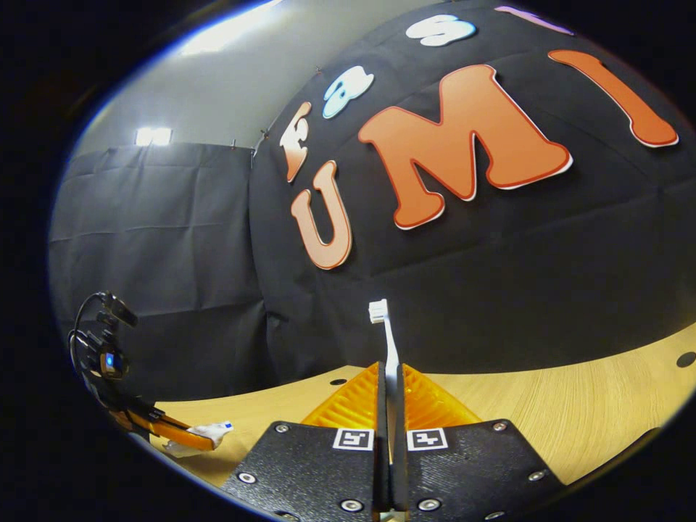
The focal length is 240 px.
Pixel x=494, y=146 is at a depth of 26.8cm.
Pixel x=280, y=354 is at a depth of 80.5cm.
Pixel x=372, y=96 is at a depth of 43.2cm.
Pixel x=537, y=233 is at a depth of 25.6cm.
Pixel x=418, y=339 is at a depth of 47.2cm.
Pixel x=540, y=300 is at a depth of 26.5cm.
